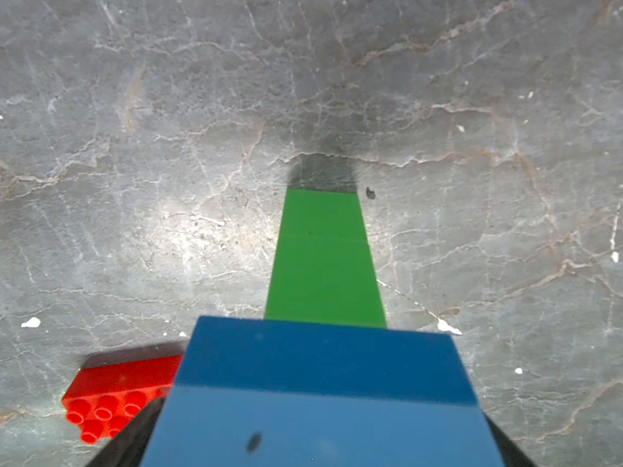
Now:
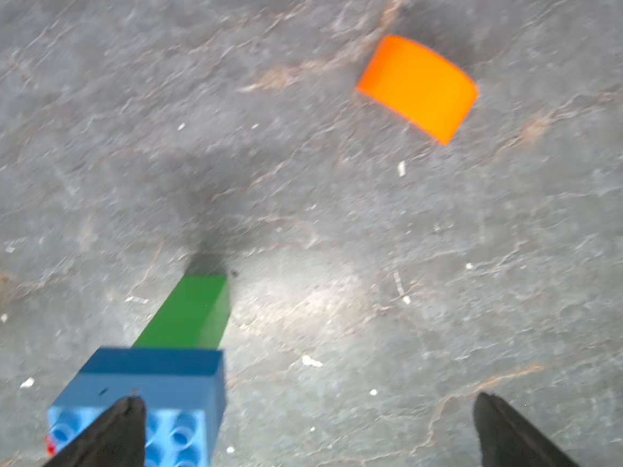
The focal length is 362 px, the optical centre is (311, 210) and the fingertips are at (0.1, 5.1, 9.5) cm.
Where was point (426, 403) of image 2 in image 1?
[581, 388]
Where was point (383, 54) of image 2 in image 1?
out of view
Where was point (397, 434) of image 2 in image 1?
[528, 419]
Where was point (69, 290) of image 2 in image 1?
[98, 194]
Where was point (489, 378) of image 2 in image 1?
out of view
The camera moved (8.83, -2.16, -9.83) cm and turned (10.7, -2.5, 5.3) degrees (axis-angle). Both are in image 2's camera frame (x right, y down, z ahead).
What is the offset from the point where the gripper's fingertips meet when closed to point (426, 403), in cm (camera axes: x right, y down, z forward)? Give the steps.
Match in image 1: (581, 388)
Lens distortion: small
Without the rotation = (581, 388) rotated by (-10.7, 2.5, -5.3) degrees = (662, 459)
Shift in x = 662 - 426 = 236 px
Pixels from centre = 662 - 311 = 351 px
Depth = (focal length * move right - pixels from centre * move ahead) / shift = (362 * 8.83 - 351 * (-9.83)) / 236 = (3196.46 - (-3450.33)) / 236 = 6646.79 / 236 = 28.2 cm
Right of the camera ~ 8.9 cm
Down from the camera ~ 14.1 cm
Offset = (right, down, depth) - fingertips = (8.9, 14.1, 28.2) - (0.1, 5.1, 9.5) = (8.8, 9.0, 18.7) cm
Between the fingers? no
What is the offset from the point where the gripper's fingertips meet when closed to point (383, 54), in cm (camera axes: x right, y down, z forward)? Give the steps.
Match in image 1: out of view, so can't triangulate
Depth by eye ~ 20.1 cm
Right of the camera ~ 4.0 cm
Down from the camera ~ -8.1 cm
Offset = (right, down, depth) - fingertips = (4.0, -8.1, 20.1) - (0.1, 5.1, 9.5) = (3.9, -13.2, 10.6) cm
Between the fingers? no
